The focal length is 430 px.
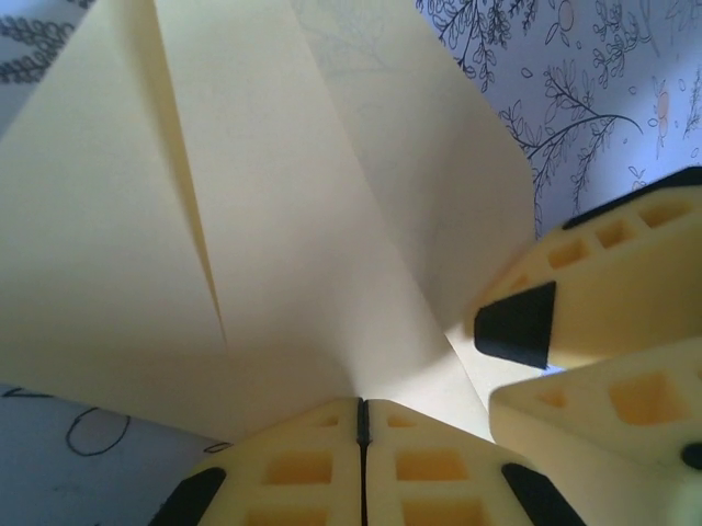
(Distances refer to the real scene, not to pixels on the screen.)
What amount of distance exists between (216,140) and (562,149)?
4.60 inches

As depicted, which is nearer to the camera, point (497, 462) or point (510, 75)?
point (497, 462)

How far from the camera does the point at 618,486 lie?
2.66 inches

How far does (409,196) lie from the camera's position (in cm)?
10.0

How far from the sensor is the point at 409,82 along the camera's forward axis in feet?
0.313

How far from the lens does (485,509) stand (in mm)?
53

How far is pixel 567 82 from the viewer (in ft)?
0.448

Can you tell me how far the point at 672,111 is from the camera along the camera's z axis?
19.8cm

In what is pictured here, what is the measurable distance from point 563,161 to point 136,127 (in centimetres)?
13.0

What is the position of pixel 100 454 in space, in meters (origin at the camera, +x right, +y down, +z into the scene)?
(-0.040, 0.030, 0.067)

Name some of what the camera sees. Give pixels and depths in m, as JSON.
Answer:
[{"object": "folded paper", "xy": [286, 219], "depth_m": 0.081}]

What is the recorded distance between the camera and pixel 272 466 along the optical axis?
0.067m

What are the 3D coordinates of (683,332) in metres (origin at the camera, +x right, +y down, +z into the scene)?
(0.083, 0.017, 0.107)

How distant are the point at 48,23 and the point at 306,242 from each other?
0.164 feet

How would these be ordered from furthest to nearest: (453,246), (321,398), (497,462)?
(453,246) > (321,398) > (497,462)

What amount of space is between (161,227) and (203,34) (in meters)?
0.031

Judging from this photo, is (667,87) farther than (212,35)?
Yes

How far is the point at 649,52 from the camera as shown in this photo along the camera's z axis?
173 millimetres
